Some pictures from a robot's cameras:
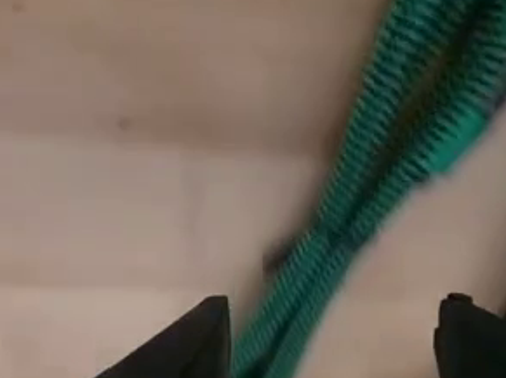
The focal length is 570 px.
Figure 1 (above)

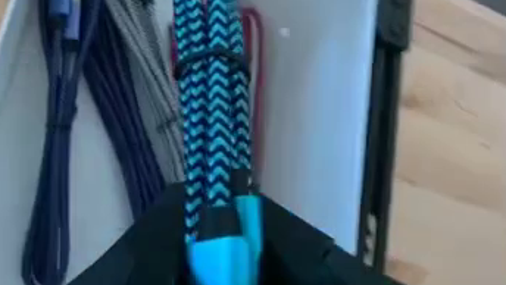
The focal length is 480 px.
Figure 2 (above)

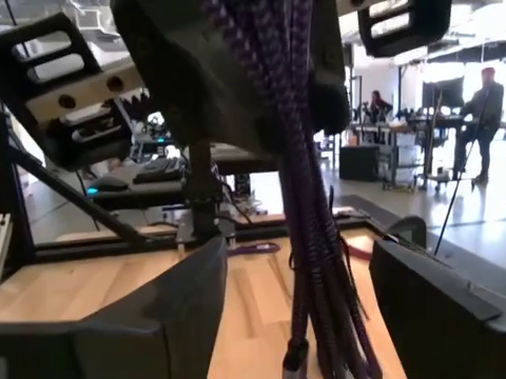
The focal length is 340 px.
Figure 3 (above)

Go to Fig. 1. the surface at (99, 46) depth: 11 cm
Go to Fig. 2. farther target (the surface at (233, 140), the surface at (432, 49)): The surface at (432, 49)
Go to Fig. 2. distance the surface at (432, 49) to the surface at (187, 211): 31 cm
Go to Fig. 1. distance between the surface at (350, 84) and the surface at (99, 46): 5 cm
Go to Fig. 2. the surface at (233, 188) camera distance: 8 cm
